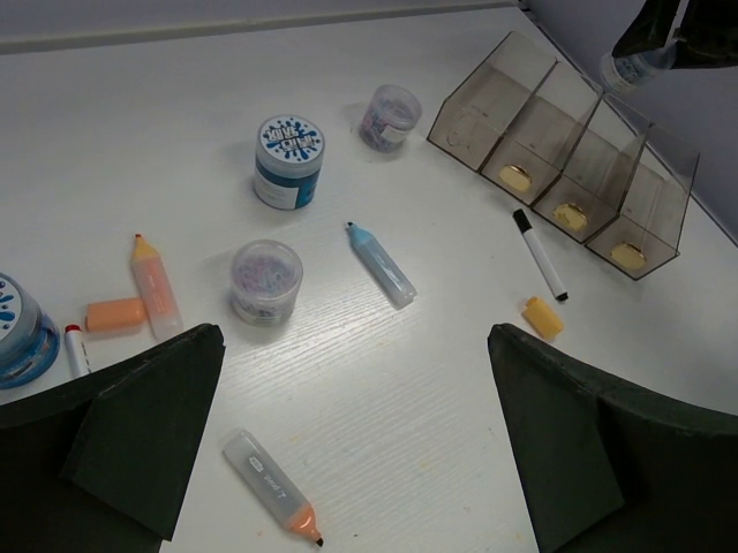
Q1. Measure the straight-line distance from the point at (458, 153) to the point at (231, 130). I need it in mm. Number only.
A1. 270

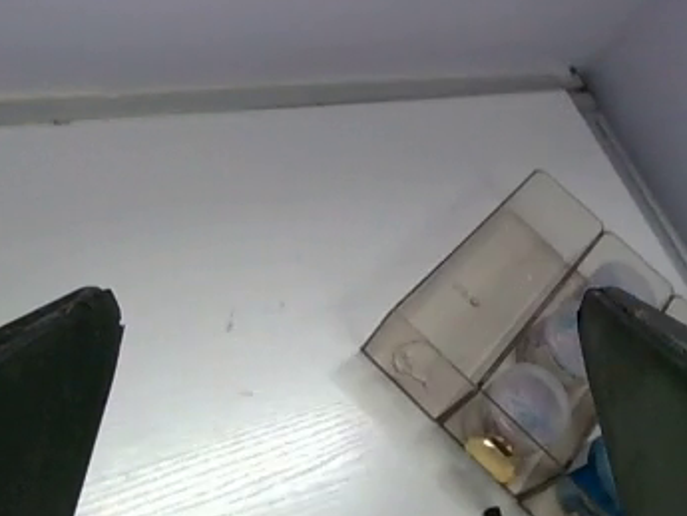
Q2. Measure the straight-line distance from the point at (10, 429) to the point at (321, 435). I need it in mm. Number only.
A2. 444

